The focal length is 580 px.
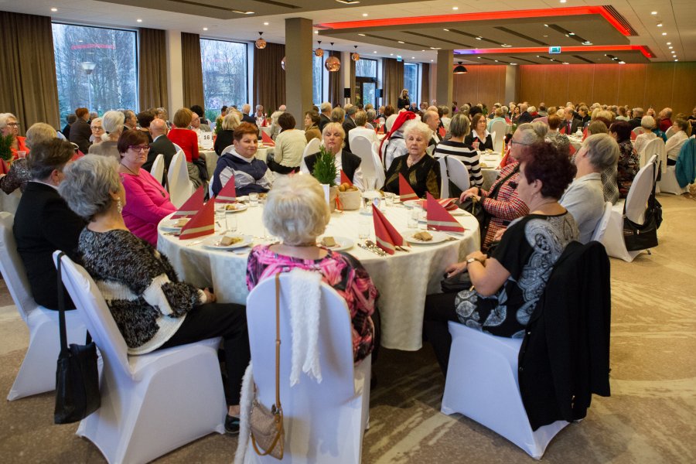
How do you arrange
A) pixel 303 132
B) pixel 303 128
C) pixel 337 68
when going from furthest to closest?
pixel 337 68 > pixel 303 128 > pixel 303 132

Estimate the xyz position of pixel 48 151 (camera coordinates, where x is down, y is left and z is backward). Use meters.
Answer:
(-0.41, 1.53, -2.94)

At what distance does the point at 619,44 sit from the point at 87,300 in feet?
58.9

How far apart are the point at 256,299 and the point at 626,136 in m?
5.29

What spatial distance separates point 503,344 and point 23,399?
2.34 metres

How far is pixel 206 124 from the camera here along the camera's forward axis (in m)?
11.8

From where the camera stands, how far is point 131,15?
11.9 metres

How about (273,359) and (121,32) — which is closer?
(273,359)

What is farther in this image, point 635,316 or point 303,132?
point 303,132

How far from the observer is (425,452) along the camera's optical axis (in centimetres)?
249

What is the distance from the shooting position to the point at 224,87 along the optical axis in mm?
17156

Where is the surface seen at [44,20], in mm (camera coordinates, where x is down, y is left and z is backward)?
(-4427, 6353, -12078)

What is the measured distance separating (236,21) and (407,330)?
11.4 meters

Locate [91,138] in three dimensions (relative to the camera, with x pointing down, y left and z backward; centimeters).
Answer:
(-121, 330, -743)

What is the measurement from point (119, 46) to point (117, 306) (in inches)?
538

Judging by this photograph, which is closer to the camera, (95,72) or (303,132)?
(303,132)

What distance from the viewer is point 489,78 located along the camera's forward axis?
91.4 ft

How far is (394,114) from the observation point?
10.9 m

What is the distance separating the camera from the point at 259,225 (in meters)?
3.11

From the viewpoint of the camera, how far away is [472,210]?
160 inches

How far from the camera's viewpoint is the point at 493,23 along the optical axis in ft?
39.5

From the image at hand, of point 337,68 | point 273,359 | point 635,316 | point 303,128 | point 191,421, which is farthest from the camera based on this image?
point 337,68

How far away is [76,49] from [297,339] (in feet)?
45.4
